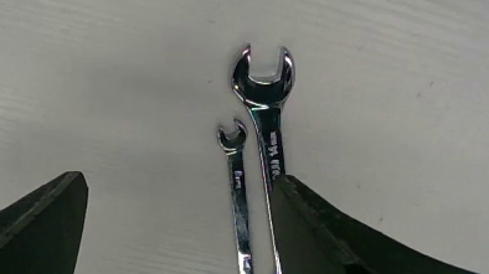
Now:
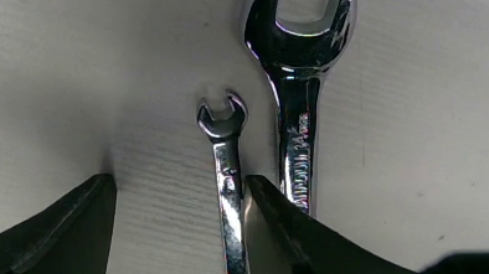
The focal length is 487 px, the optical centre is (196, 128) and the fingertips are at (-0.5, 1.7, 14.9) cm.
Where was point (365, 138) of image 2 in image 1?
[314, 146]
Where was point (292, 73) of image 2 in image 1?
[262, 106]
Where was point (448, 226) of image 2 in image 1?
[383, 209]
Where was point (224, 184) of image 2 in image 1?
[233, 182]
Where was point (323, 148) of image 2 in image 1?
[287, 155]
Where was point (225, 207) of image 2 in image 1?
[235, 201]
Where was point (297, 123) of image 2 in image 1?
[269, 138]
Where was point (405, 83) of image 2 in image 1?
[332, 109]
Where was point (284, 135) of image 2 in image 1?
[262, 146]
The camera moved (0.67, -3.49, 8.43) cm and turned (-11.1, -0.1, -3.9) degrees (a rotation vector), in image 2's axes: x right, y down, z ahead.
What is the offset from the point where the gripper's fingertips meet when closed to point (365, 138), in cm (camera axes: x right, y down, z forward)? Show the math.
Same point in image 1: (314, 146)
Lens distortion: small
With the camera's turn undone = (314, 146) rotated by (11.1, 0.1, 3.9) degrees = (318, 59)
Parallax in y = 59 - 138 = -79 px
Pixels from centre = 59 - 128 = -69 px
Depth = (focal length * move down - pixels from centre * move ahead) / parallax = (487 * (-3.49) - (-69) * 8.43) / (-79) = (-1699.63 - (-581.67)) / (-79) = -1117.96 / (-79) = 14.2 cm
Right of the camera = (x - centre x) * depth / focal length = (365 - 196) * 14.2 / 487 = 4.9 cm
Down from the camera = (y - centre y) * depth / focal length = (138 - 128) * 14.2 / 487 = 0.3 cm
Offset = (right, down, depth) - fingertips = (4.9, 0.3, 14.2) - (-0.5, 1.7, 14.9) = (5.4, -1.4, -0.7) cm
Between the fingers? no
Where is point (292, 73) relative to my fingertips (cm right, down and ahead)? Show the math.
Same point in image 1: (262, 106)
Lens distortion: small
With the camera's turn undone = (262, 106) rotated by (11.1, 0.1, 3.9) degrees = (269, 14)
Parallax in y = 14 - 73 = -59 px
Pixels from centre = 14 - 128 = -114 px
Depth = (focal length * move down - pixels from centre * move ahead) / parallax = (487 * (-3.49) - (-114) * 8.43) / (-59) = (-1699.63 - (-961.02)) / (-59) = -738.61 / (-59) = 12.5 cm
Right of the camera = (x - centre x) * depth / focal length = (292 - 196) * 12.5 / 487 = 2.5 cm
Down from the camera = (y - centre y) * depth / focal length = (73 - 128) * 12.5 / 487 = -1.4 cm
Offset = (right, down, depth) - fingertips = (2.5, -1.4, 12.5) - (-0.5, 1.7, 14.9) = (3.0, -3.1, -2.4) cm
Between the fingers? no
